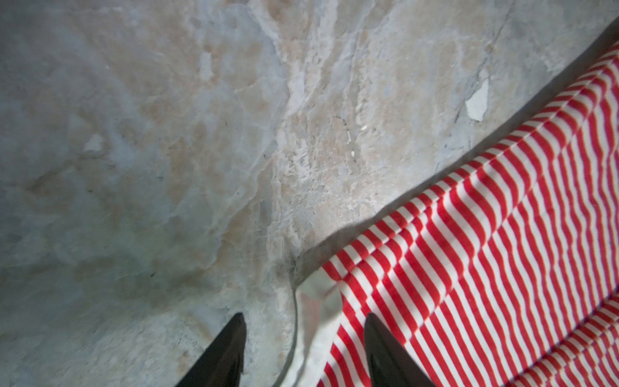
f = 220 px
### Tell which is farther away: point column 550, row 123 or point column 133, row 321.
Point column 550, row 123.

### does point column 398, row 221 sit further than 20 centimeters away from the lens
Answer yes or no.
No.

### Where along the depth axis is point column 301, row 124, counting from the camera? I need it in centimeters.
~10.4 centimeters.

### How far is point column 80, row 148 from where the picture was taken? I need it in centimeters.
~8.7 centimeters.

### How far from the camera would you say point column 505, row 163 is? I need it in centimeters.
~12.9 centimeters.

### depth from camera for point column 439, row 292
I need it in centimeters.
~13.2 centimeters.

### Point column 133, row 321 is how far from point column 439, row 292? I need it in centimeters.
~16.8 centimeters.

